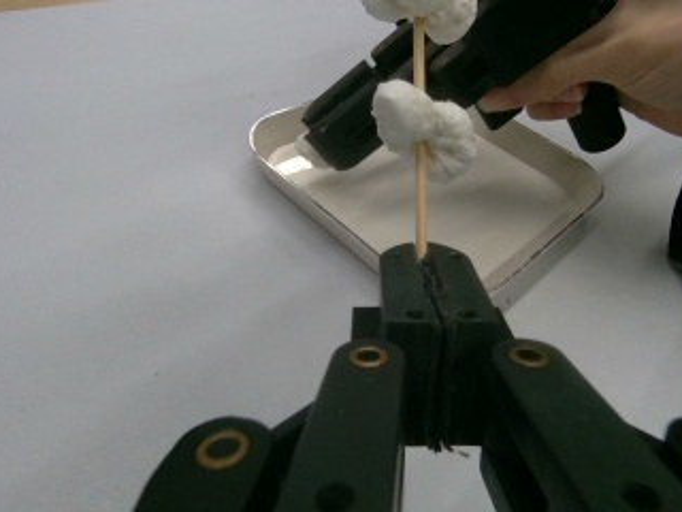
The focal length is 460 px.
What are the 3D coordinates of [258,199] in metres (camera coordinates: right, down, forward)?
(-0.039, -0.027, 0.226)

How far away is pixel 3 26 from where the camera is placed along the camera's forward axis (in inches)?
12.63

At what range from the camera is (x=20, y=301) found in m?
0.173

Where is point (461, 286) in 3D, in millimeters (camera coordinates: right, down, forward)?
(24, 6, 89)

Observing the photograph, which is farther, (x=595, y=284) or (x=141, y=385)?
(x=595, y=284)

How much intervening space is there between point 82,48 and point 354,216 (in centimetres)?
23.2

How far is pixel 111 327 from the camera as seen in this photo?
0.554 ft

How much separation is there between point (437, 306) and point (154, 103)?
9.83 inches

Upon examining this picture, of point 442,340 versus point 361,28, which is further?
point 361,28

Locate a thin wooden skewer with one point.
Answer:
(420, 201)

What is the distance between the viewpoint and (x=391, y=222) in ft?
0.726

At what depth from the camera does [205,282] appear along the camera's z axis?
18.7 centimetres

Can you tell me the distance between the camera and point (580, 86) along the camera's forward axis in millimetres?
185

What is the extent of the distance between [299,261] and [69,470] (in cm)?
10.6

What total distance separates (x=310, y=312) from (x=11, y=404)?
0.098 meters

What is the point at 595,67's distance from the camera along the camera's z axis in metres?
0.169

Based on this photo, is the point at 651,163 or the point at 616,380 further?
the point at 651,163

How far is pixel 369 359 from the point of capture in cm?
7.2
